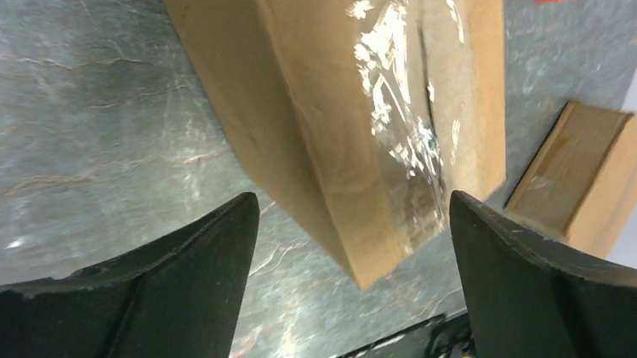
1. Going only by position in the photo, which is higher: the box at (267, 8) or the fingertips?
the box at (267, 8)
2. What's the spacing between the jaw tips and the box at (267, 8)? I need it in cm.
8.4 centimeters
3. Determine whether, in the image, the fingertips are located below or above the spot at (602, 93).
below
